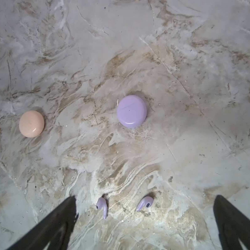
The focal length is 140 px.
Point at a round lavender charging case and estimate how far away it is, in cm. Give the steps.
Pixel: (131, 111)
Edge pixels: (124, 97), (138, 125)
Size in pixels = sqrt((138 - 124)^2 + (125 - 97)^2) = 31 px
True size ≈ 4.9 cm
Distance from the camera = focal length * true size / size in pixels = 140 * 4.9 / 31 = 22.1 cm
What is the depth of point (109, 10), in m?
0.27
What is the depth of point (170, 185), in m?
0.22
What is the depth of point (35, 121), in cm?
26.7
